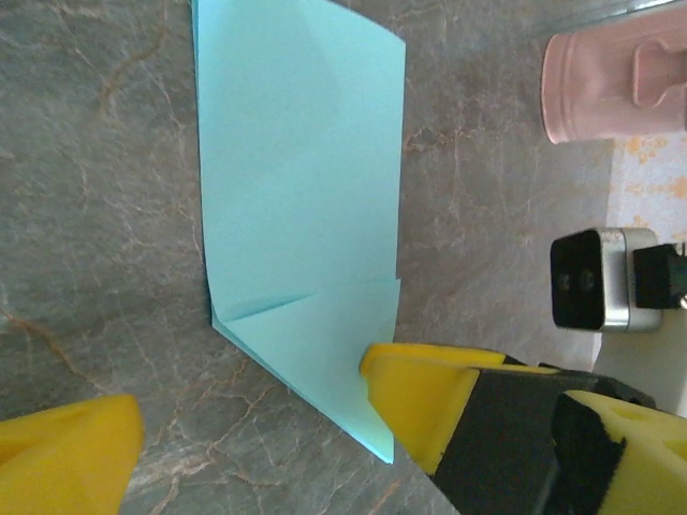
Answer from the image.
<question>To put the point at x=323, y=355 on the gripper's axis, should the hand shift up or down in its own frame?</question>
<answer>down</answer>
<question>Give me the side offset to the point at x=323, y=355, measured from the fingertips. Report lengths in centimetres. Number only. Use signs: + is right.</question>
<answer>-0.8</answer>
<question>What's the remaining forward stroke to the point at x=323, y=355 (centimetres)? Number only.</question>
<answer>6.2</answer>
